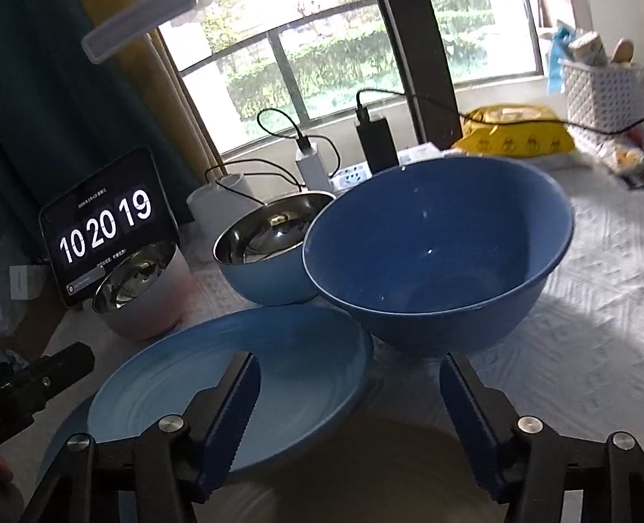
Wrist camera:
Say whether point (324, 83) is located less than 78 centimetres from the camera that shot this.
No
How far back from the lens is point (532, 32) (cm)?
143.1 centimetres
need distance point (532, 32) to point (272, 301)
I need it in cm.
223.9 centimetres
